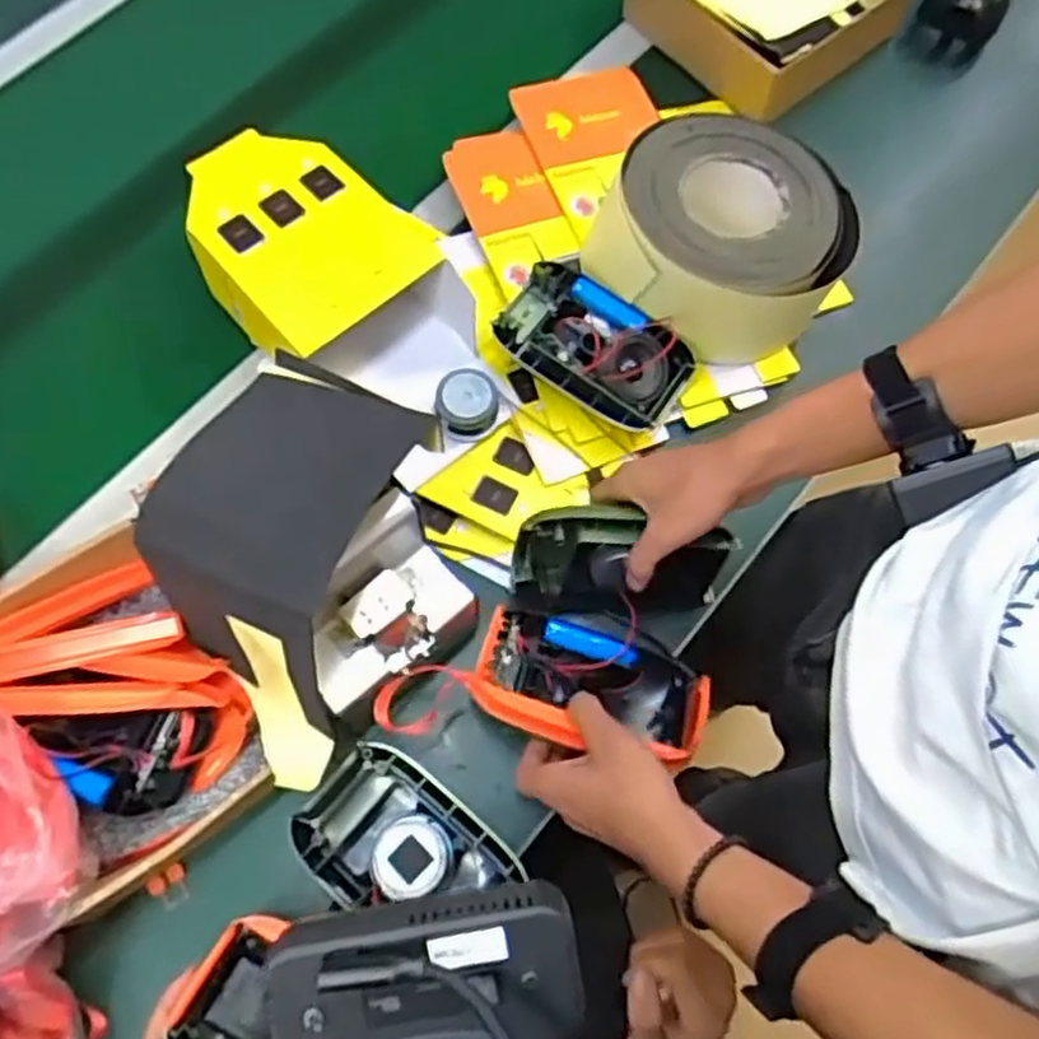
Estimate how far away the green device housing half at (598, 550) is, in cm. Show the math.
Edges: (512, 551), (729, 556)
Physical size ≈ 16.0 cm
Apparent size = √((729 − 512)² + (556 − 551)²) = 217 px
Focal length ≈ 890 px
Depth = focal length × physical size / apparent size = 890 × 16.0 / 217 = 65.6 cm
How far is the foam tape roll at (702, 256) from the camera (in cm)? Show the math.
Edges: (623, 159), (819, 307)
Physical size ≈ 20.4 cm
Apparent size = √((819 − 623)² + (307 − 159)²) = 246 px
Depth = focal length × physical size / apparent size = 890 × 20.4 / 246 = 73.8 cm
